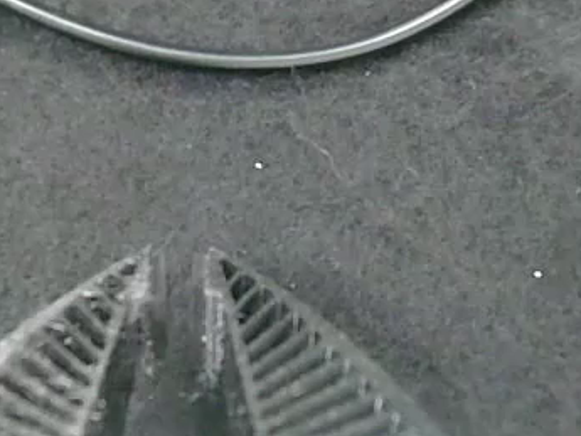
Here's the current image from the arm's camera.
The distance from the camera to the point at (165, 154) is 0.135 metres.
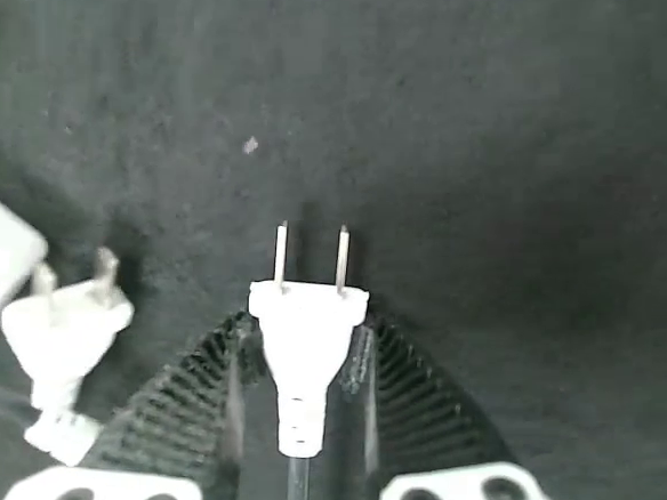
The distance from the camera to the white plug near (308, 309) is 0.114 metres.
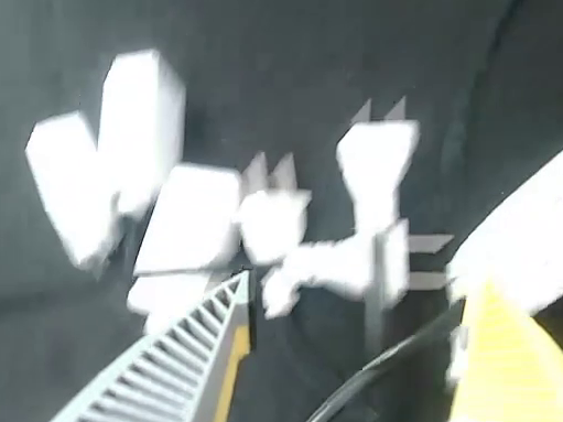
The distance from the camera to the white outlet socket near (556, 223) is 0.148 metres.
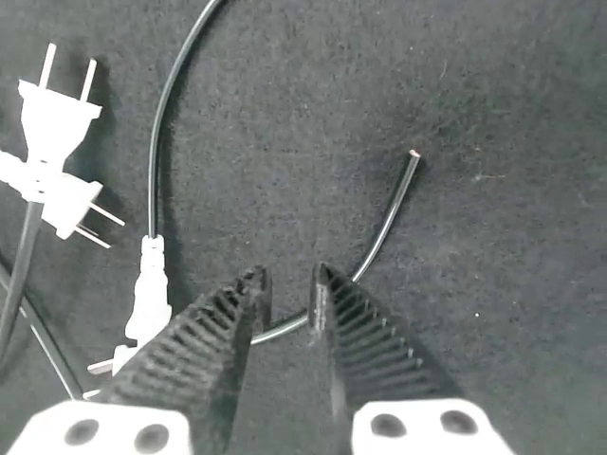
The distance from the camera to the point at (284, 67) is 0.149 metres.
